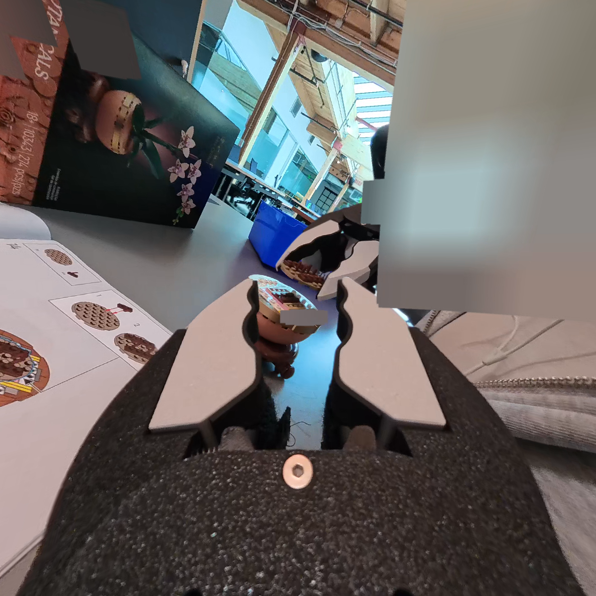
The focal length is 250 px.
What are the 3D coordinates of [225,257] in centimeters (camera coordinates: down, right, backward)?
(-7.1, -12.8, -44.0)

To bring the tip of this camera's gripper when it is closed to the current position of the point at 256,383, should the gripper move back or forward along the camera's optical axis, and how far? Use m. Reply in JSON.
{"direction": "back", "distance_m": 0.072}

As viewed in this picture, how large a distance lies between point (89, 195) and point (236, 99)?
6043 millimetres

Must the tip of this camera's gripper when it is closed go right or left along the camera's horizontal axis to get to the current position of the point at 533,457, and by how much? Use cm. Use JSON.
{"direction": "right", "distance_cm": 8.5}

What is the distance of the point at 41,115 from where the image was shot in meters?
0.218

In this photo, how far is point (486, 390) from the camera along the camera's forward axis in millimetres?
125

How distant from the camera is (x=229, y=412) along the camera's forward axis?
0.216 ft

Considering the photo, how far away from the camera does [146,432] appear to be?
6.1 cm

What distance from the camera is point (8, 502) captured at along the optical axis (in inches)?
3.57

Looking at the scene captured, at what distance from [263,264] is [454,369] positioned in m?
0.482

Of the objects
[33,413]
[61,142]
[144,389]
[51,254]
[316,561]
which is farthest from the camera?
[61,142]

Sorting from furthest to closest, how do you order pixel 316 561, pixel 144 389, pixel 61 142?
pixel 61 142 → pixel 144 389 → pixel 316 561

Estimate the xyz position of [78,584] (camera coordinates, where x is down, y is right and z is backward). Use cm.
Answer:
(4.3, -3.3, -3.8)

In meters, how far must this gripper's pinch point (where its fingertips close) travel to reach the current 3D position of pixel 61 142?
0.283

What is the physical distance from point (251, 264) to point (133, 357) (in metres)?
0.336

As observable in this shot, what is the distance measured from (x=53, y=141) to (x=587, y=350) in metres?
0.422

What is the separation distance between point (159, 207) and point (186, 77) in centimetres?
25.1

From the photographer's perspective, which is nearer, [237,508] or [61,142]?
[237,508]

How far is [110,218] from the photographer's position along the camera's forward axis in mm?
324

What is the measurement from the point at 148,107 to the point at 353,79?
6.246 metres

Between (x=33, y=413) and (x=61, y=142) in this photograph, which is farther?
(x=61, y=142)

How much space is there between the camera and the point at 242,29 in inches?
171.62

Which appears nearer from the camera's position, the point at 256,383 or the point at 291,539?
the point at 291,539

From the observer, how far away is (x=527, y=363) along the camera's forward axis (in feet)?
0.484

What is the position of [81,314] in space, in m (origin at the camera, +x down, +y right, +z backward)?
(0.012, -0.152, -0.176)

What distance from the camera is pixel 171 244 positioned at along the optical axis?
1.184ft

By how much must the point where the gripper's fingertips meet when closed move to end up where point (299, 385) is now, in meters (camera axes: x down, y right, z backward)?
(0.095, 0.001, -0.103)
